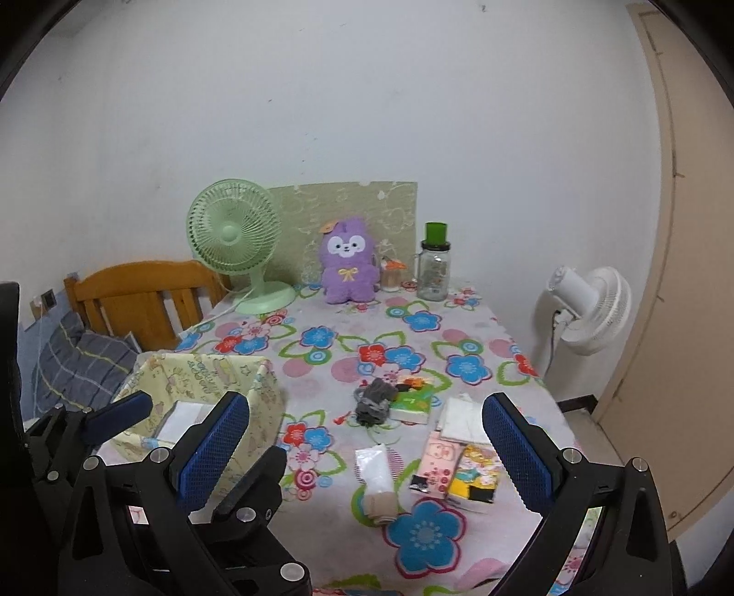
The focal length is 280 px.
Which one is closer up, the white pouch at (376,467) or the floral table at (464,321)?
the white pouch
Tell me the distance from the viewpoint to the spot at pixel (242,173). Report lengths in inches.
25.8 in
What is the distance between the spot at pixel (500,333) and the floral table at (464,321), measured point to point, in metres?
0.087 m
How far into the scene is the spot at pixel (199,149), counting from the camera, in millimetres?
607 mm
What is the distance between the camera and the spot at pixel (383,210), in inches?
28.2 in
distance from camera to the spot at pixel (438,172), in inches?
26.0 in
